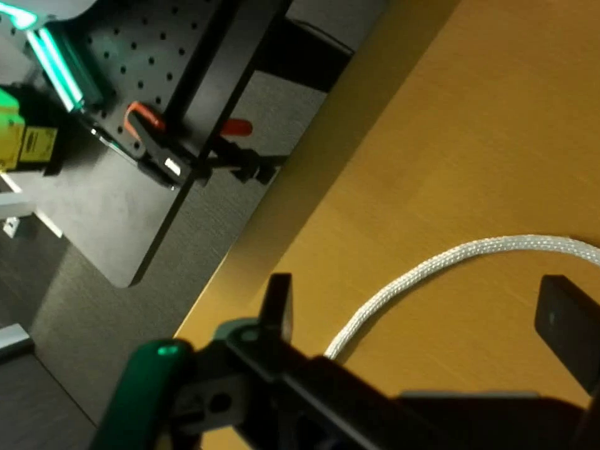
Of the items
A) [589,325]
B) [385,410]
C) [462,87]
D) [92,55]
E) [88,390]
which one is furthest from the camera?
[88,390]

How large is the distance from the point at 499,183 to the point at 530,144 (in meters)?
0.04

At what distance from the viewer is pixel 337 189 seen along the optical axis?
0.49 m

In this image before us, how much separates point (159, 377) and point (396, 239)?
1.294 feet

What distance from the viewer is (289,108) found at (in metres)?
1.45

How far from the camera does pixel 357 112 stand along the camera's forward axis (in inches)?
18.44

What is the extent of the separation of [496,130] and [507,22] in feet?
0.30

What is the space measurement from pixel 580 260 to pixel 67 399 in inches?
101.29

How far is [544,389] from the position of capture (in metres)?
0.43

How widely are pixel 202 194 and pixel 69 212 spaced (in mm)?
1264

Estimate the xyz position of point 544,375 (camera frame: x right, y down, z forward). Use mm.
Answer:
(236, 146, 428)

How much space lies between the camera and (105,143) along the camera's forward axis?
48.9 cm

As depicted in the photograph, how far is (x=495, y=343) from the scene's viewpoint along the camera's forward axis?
0.44 m

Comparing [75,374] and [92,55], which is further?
[75,374]

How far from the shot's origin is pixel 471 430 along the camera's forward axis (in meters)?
0.08

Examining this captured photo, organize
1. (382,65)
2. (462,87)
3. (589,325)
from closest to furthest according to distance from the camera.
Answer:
1. (589,325)
2. (462,87)
3. (382,65)

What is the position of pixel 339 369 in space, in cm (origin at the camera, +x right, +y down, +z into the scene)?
(0.8, 3.0, 9.5)

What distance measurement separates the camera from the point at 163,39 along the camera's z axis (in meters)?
0.44

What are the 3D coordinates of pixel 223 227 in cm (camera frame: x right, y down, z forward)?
(-29.2, 1.1, 178.7)

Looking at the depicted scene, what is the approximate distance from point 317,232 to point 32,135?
1.041 feet

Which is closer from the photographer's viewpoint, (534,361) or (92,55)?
(534,361)

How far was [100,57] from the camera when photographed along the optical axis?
475mm

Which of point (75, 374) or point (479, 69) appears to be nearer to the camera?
point (479, 69)
